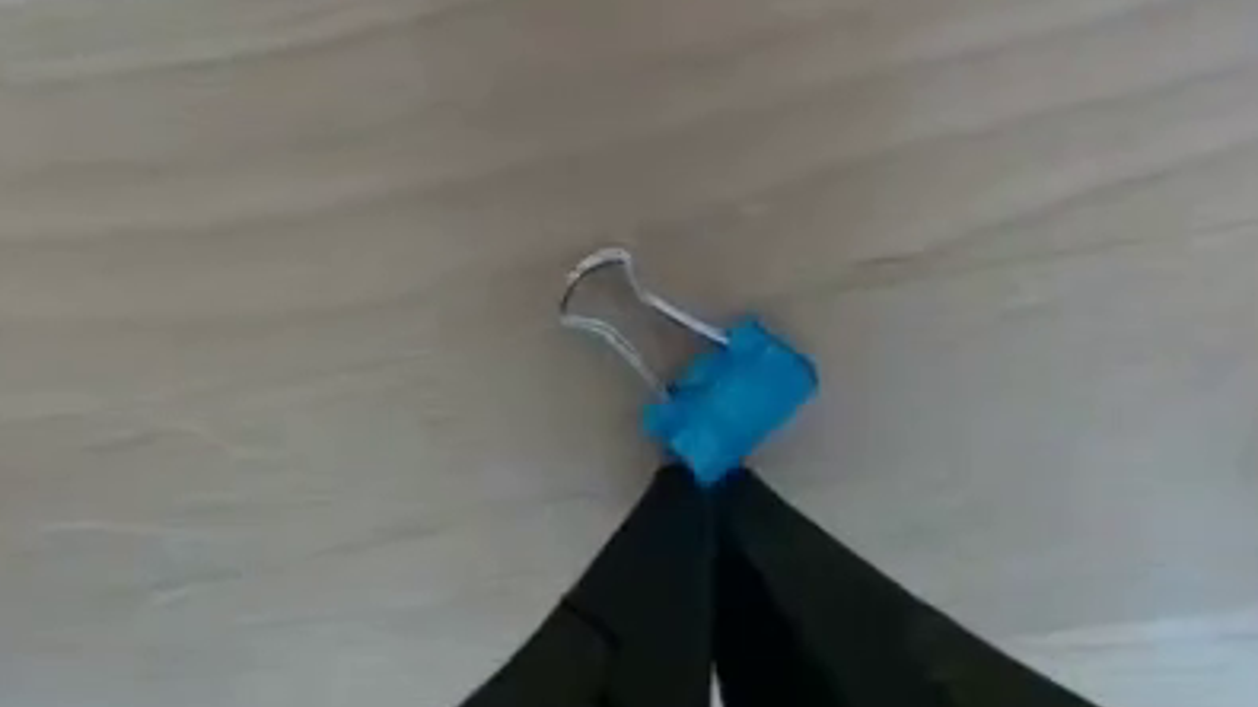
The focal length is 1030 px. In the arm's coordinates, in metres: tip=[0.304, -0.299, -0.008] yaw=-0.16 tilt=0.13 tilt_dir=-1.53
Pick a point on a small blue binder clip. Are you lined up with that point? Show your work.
Small blue binder clip: at (721, 402)
Where the gripper would land: (696, 505)
Error right in the picture ≈ 0.001 m
Error up in the picture ≈ 0.017 m
Picture right, in the arm's axes = (cos(yaw), sin(yaw)) = (cos(-0.16), sin(-0.16)) = (0.987, -0.159)
Picture up, in the arm's axes = (-sin(yaw), cos(yaw)) = (0.159, 0.987)
Move = error right × picture right + error up × picture up = 0.001 × (0.987, -0.159) + 0.017 × (0.159, 0.987) = (0.004, 0.017) m
Target = tip + move = (0.304, -0.299) + (0.004, 0.017) = (0.308, -0.282) m
Length of the move = √(0.004² + 0.017²) = 0.017 m
Lined up (within 0.02 m)? 0.017 < 0.02, so yes
